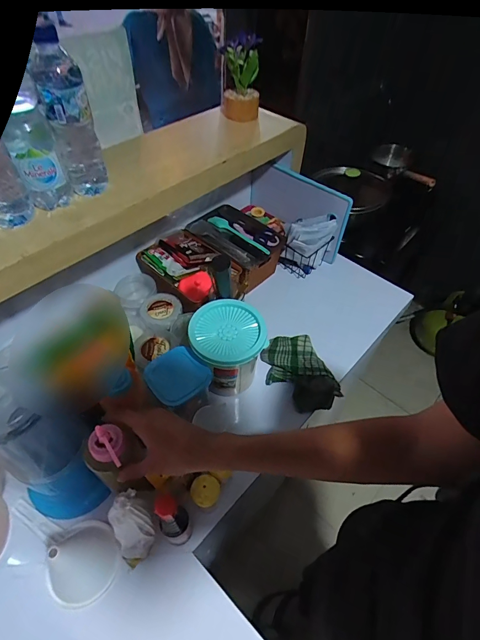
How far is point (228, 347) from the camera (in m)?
0.604
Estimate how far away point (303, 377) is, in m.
0.667
